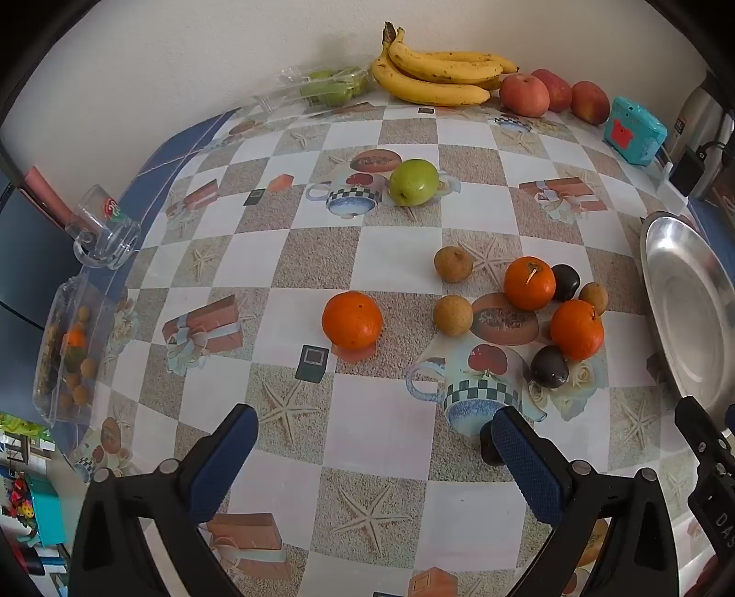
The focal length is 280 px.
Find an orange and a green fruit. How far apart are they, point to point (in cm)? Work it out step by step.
Orange: pixel (350, 318), depth ≈ 16.4 cm
Green fruit: pixel (414, 181), depth ≈ 19.8 cm
Difference in the image plane ≈ 11.6 cm
Depth difference = 19.8 − 16.4 = 3.4 cm
Total distance = √(difference in the image plane² + depth difference²) = √(11.6² + 3.4²) = 12.1 cm
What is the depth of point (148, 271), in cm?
25.7
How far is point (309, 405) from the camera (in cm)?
17.6
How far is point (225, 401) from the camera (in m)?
0.185
